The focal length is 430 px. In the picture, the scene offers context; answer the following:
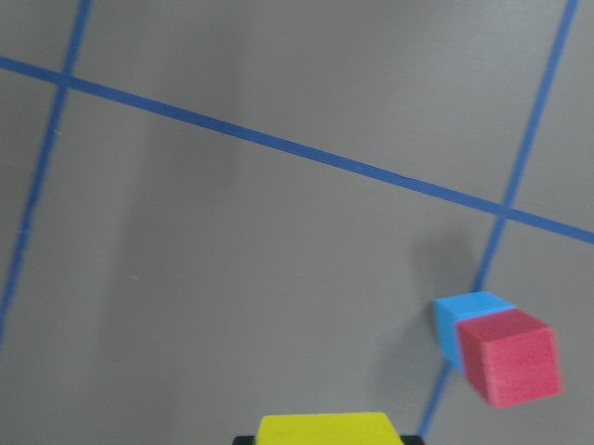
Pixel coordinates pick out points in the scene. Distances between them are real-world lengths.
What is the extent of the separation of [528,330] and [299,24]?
0.301m

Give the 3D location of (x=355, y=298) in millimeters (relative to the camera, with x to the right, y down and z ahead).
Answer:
(53, 67, 389)

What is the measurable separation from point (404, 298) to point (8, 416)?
0.381 meters

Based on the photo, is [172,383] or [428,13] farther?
[172,383]

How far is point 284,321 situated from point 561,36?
1.139ft

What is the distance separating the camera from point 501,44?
0.369m

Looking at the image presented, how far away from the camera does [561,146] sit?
379 millimetres

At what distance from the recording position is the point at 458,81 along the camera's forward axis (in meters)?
0.372

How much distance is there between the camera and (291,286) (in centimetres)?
38.7

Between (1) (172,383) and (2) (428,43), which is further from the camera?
(1) (172,383)

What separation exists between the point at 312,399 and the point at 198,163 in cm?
23.8

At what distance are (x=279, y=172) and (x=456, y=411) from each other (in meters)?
0.275

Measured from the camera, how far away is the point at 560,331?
396mm

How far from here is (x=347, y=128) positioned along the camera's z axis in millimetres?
374

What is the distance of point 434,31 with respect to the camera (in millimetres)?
367

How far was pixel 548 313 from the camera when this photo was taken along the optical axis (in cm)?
39.4

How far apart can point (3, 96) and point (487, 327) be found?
43.9cm

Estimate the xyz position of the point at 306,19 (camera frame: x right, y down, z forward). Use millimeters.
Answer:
(8, -173, 364)

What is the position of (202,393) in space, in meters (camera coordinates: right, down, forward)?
(-0.087, 0.156, 0.396)

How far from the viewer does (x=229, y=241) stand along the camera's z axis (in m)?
0.382
